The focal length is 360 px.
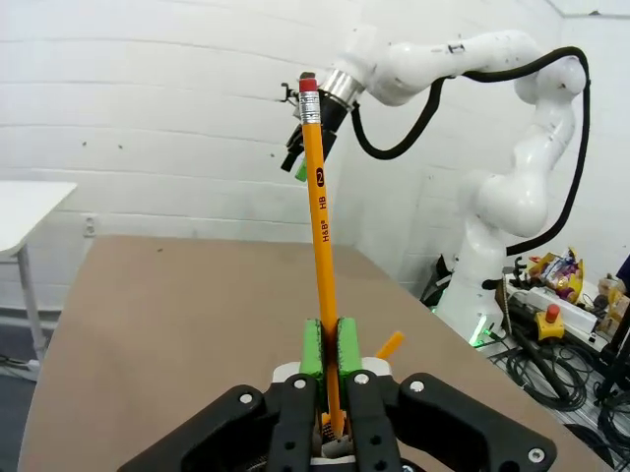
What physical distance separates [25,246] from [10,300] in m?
1.16

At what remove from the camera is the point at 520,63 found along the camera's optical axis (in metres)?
0.56

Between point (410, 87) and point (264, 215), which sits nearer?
point (410, 87)

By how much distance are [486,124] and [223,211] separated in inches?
66.28

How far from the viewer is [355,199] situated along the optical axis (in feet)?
6.09

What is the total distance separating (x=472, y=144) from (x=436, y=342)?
1872 millimetres

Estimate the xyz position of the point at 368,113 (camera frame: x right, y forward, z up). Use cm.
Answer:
(27.6, 172.4, 64.7)

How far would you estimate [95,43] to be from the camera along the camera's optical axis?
3.795 ft

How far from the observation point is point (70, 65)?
114.6 cm

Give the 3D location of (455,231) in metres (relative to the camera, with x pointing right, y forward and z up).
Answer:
(0.921, 2.211, 0.059)

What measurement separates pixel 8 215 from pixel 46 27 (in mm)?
1057

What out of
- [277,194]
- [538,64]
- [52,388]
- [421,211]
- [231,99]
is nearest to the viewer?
[52,388]

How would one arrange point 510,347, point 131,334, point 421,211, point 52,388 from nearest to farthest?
point 52,388, point 131,334, point 510,347, point 421,211

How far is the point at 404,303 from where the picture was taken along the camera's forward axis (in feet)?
2.05

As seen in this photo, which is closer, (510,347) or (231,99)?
(510,347)

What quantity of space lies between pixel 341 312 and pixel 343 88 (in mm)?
399

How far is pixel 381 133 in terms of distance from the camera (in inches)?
70.33

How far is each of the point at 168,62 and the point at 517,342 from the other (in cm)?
162.3

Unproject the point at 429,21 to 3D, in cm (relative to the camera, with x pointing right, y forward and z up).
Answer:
(64.9, 167.0, 123.5)

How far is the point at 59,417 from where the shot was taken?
9.53 inches

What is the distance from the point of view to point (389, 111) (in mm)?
1753

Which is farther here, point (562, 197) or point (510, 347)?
point (562, 197)

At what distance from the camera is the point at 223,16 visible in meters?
1.32
